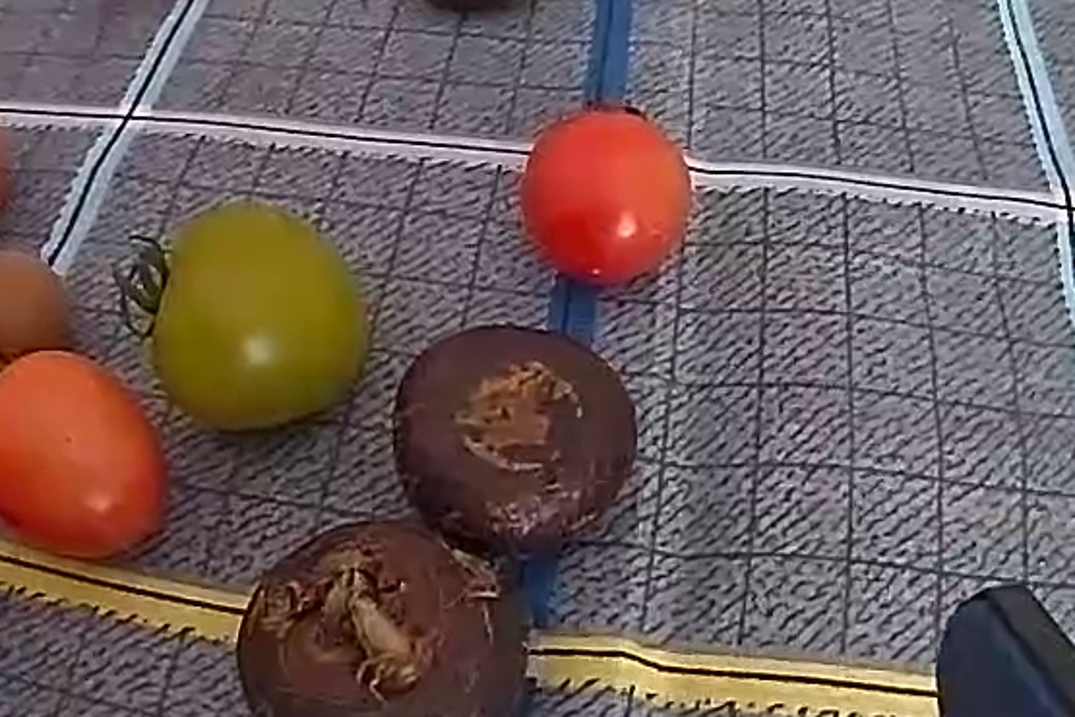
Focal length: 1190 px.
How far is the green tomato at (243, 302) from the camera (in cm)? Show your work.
Real span ≈ 3.9 cm
Opposite edges: (198, 213), (303, 422)
Span in the image = sqrt((303 - 198)^2 + (422 - 213)^2) = 234 px
Depth = focal length * real span / span in the image = 1190 * 3.9 / 234 = 19.8 cm
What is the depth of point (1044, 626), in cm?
8.9
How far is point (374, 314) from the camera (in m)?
0.22
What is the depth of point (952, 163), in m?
0.24
